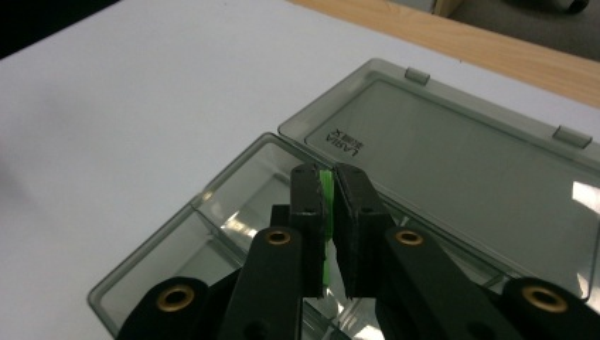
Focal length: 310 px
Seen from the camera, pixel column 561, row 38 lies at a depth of 49.2 in.
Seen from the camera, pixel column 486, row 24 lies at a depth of 53.2 in.
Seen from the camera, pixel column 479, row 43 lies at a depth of 12.8 in.
